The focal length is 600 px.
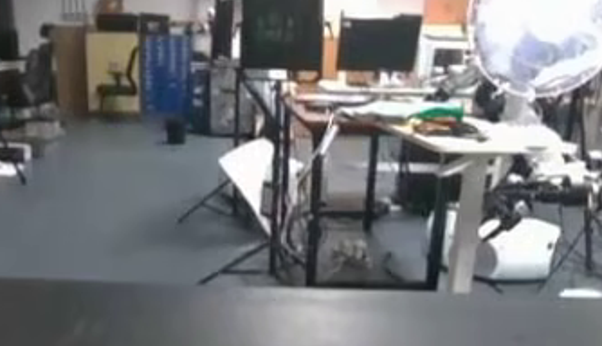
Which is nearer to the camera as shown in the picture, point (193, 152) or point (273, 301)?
point (273, 301)

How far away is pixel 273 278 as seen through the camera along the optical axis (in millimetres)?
2562

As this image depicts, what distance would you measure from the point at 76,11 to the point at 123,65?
804 millimetres

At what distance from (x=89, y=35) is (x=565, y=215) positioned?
5.49m

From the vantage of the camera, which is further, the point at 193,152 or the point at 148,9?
the point at 148,9

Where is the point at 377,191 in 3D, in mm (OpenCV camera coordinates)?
(473, 130, 3906)

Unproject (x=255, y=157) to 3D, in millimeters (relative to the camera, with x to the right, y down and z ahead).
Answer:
(-268, -81, 3362)

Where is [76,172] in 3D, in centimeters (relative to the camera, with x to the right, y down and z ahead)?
(-172.5, -1.2, 440.3)

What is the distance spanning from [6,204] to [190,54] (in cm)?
402.7

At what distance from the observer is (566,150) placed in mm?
1494

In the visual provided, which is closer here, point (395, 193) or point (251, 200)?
point (251, 200)

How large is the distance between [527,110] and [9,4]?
667.0cm

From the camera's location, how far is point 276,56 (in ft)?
7.02

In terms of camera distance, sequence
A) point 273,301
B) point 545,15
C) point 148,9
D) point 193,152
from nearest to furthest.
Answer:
point 273,301 < point 545,15 < point 193,152 < point 148,9

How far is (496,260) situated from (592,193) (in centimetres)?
130.8

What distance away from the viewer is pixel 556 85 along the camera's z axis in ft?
4.77

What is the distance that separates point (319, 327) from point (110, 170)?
428.4 centimetres

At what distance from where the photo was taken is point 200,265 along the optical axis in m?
2.73

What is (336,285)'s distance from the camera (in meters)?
2.51

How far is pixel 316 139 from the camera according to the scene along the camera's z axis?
221.3cm

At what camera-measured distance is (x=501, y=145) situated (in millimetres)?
1464

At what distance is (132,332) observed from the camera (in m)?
0.48

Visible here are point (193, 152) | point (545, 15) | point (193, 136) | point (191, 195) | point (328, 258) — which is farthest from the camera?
point (193, 136)
